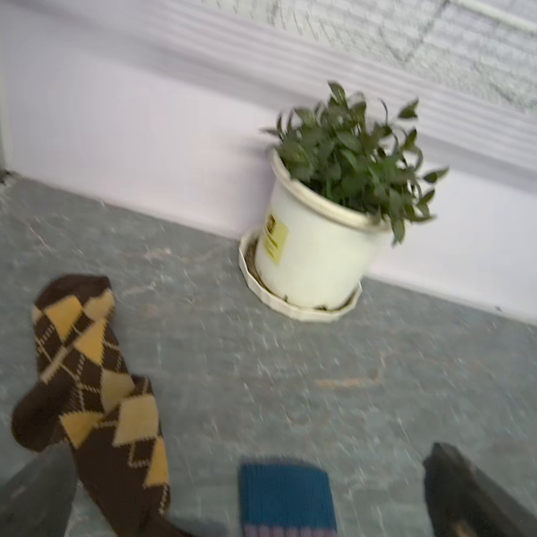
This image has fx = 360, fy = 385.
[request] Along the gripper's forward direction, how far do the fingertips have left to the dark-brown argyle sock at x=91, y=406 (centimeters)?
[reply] 14.1 cm
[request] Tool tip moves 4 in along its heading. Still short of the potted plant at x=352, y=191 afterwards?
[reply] yes
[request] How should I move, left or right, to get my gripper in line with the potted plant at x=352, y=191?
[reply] right
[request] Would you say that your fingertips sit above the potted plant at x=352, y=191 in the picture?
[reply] no
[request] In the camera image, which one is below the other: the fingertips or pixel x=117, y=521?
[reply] pixel x=117, y=521
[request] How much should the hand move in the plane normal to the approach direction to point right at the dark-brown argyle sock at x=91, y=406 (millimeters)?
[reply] left 115 mm, then down 132 mm
